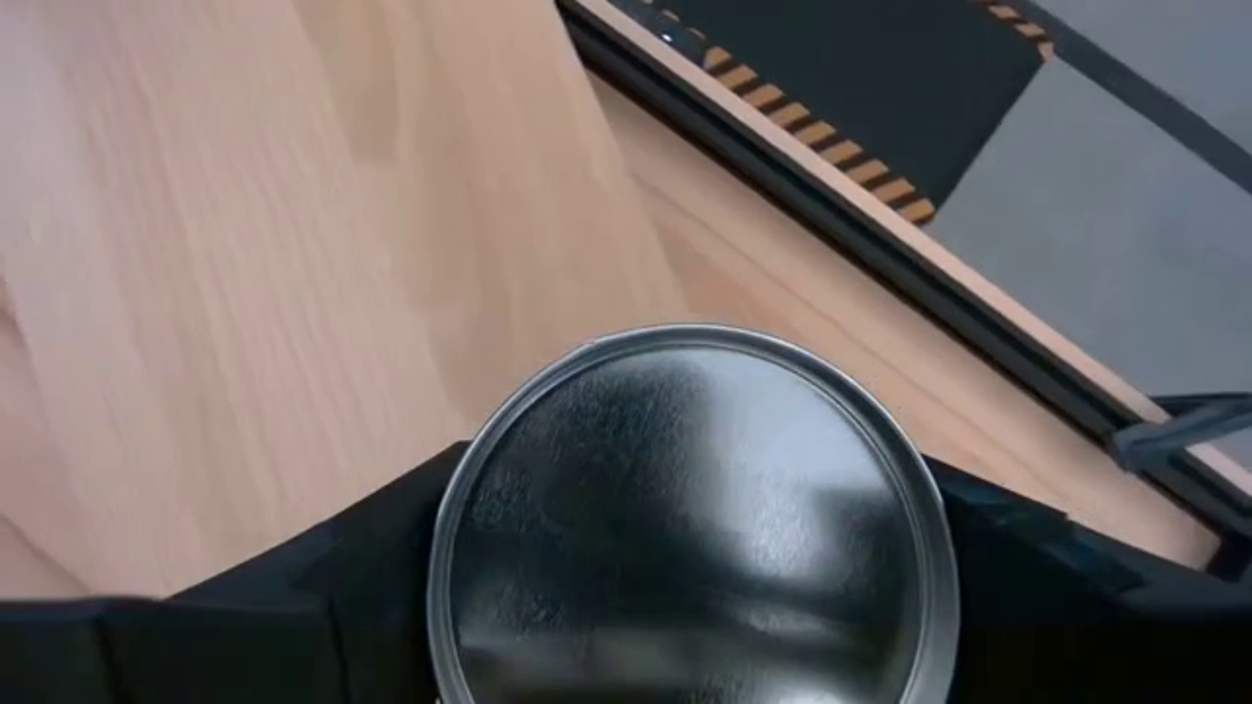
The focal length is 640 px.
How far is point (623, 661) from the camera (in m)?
0.08
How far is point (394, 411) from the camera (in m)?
0.20
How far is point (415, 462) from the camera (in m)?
0.20
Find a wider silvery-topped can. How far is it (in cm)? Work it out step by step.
Location: (693, 554)
Edges: (438, 514), (941, 512)
Size in the image = √((941 − 438)² + (514 − 512)²) = 503 px
Physical size ≈ 6.6 cm
Depth = focal length × physical size ÷ size in the image = 640 × 6.6 ÷ 503 = 8.4 cm
